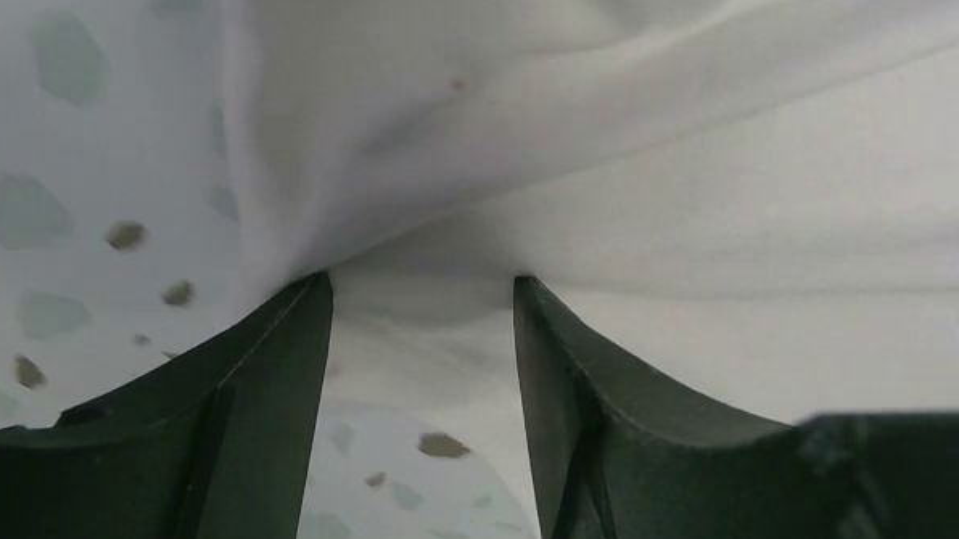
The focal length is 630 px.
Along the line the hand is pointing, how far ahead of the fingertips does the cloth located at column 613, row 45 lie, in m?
Approx. 0.019 meters
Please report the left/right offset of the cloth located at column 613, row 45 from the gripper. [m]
0.039 meters right
